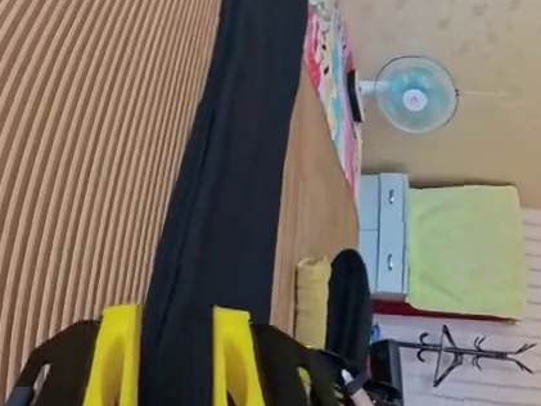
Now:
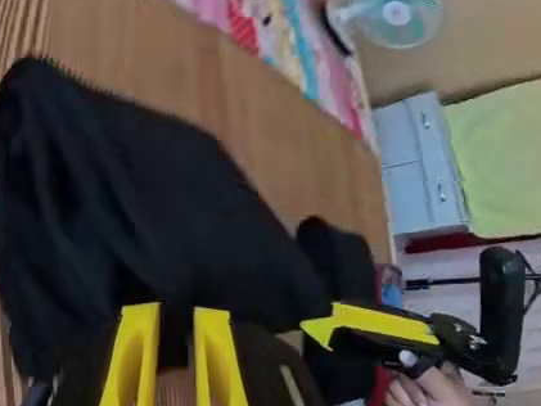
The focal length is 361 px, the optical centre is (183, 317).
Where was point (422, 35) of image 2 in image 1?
[427, 124]
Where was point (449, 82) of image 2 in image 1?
[424, 170]
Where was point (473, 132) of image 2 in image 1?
[430, 217]
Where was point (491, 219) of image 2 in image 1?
[427, 294]
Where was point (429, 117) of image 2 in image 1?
[396, 195]
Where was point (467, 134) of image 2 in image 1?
[424, 217]
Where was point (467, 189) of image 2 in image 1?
[412, 265]
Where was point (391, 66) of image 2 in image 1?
[386, 142]
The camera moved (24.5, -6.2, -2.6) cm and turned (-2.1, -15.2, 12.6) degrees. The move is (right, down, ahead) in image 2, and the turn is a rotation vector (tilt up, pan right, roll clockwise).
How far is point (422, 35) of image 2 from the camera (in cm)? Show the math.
In image 1: (427, 124)
Lens distortion: too large to triangulate
Estimated depth ≈ 95.6 cm
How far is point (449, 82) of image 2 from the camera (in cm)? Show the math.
In image 1: (424, 170)
Lens distortion: too large to triangulate
Estimated depth ≈ 165.8 cm
